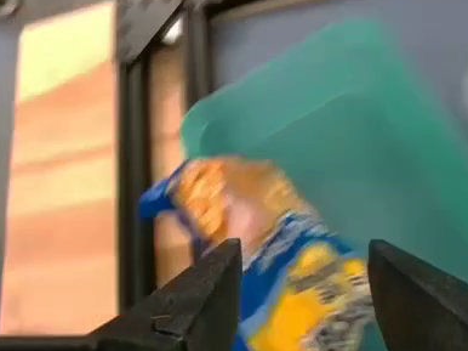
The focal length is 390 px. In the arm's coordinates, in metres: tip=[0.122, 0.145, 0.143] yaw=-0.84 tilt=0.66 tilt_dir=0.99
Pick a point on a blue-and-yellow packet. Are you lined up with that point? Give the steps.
Blue-and-yellow packet: pixel (279, 287)
Where the gripper would land if lowered vertically: (320, 270)
Error right in the image ≈ -0.015 m
Error up in the image ≈ -0.006 m
Image right, in the arm's axes = (cos(yaw), sin(yaw)) = (cos(-0.84), sin(-0.84)) = (0.667, -0.745)
Image up, in the arm's axes = (-sin(yaw), cos(yaw)) = (0.745, 0.667)
Move = error right × image right + error up × image up = -0.015 × (0.667, -0.745) + (-0.006) × (0.745, 0.667) = (-0.014, 0.007) m
New position = tip + move = (0.122, 0.145) + (-0.014, 0.007) = (0.108, 0.152) m
Distance to move = √((-0.014)² + 0.007²) = 0.016 m
Lined up (within 0.02 m)? 0.016 < 0.02, so yes
